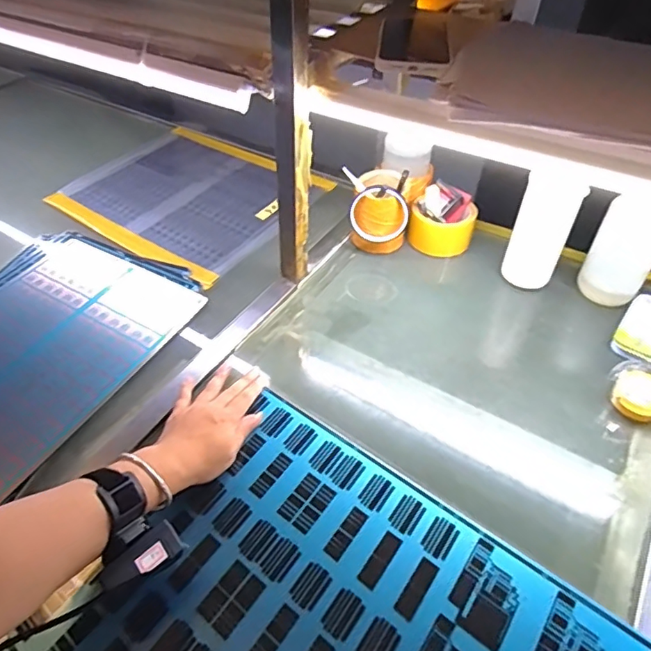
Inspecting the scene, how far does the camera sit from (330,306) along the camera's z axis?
73.8 cm

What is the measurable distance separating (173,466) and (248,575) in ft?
0.394

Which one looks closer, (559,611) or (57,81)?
(559,611)

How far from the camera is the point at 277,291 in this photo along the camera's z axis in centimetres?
74.8

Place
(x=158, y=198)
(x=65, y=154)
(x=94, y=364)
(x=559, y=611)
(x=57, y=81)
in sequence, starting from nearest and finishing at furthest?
(x=559, y=611)
(x=94, y=364)
(x=158, y=198)
(x=57, y=81)
(x=65, y=154)

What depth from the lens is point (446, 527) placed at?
53.2 cm

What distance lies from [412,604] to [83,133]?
126.9cm

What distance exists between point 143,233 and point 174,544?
1.753 feet

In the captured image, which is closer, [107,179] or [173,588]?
[173,588]

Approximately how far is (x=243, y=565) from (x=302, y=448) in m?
0.133

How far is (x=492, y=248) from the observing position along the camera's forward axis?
818mm

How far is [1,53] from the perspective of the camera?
1019 mm

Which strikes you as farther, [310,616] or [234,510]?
[234,510]

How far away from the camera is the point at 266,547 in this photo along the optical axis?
0.510 m

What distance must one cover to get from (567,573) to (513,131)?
411 millimetres

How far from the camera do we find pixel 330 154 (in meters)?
0.975

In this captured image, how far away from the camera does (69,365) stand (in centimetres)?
62.6

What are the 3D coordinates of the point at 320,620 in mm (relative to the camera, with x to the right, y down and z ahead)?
(-7, 253, 472)

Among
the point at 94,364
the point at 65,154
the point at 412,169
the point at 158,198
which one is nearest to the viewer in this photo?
the point at 94,364

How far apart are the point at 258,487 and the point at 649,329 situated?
1.683 ft

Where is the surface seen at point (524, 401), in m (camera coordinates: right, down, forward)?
(0.231, 0.087, 0.646)

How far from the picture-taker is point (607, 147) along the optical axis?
47.0 centimetres

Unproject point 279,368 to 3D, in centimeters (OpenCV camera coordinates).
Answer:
(-6.0, 5.2, 65.9)
